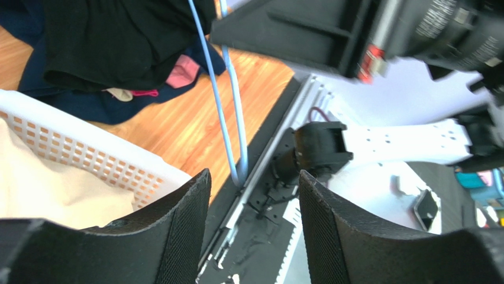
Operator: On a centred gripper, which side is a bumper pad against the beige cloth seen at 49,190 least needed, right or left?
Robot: Right.
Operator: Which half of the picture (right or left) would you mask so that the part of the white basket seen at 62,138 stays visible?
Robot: Right.
